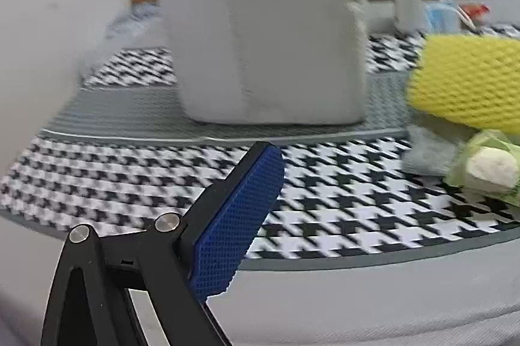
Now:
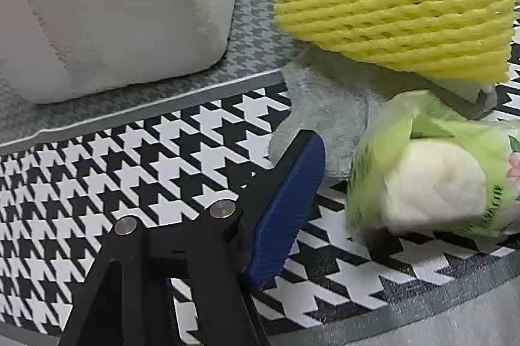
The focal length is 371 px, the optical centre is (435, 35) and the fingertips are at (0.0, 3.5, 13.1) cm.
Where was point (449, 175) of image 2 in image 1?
[500, 162]
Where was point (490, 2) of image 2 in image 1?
out of view
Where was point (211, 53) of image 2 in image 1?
[359, 114]
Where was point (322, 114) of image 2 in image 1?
[432, 149]
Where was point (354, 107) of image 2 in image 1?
[450, 147]
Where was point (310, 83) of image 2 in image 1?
[424, 134]
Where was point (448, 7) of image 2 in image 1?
[507, 95]
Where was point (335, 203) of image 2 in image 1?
[436, 192]
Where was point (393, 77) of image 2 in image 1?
[474, 131]
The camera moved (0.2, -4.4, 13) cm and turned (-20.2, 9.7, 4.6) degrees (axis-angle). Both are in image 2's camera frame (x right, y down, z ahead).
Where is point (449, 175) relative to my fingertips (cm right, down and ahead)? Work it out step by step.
Match in image 1: (500, 162)
Lens distortion: small
Corrected for the turn = (500, 162) rotated by (20.2, -9.7, -4.6) degrees = (438, 23)
Shift in y = 23 - 175 = -152 px
Pixels from centre = 23 - 35 = -12 px
Depth = (focal length × move down - pixels from centre × move ahead) / shift = (371 × (-4.4) - (-12) × 13) / (-152) = (-1632.4 - (-156)) / (-152) = -1476.4 / (-152) = 9.7 cm
Right of the camera ≈ 0.4 cm
Down from the camera ≈ 3.8 cm
From the fingertips = (right, down, depth) - fingertips = (0.4, 3.8, 9.7) - (0.0, 3.5, 13.1) = (0.4, 0.3, -3.4) cm
Between the fingers? maybe
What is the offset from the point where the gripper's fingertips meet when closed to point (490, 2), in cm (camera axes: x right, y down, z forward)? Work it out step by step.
Match in image 1: out of view, so can't triangulate
Depth ≈ 13.6 cm
Right of the camera = (x - centre x) × depth / focal length = (490 - 435) × 13.6 / 371 = 2.0 cm
Down from the camera = (y - centre y) × depth / focal length = (2 - 35) × 13.6 / 371 = -1.2 cm
From the fingertips = (right, down, depth) - fingertips = (2.0, -1.2, 13.6) - (0.0, 3.5, 13.1) = (2.0, -4.7, 0.5) cm
Between the fingers? no
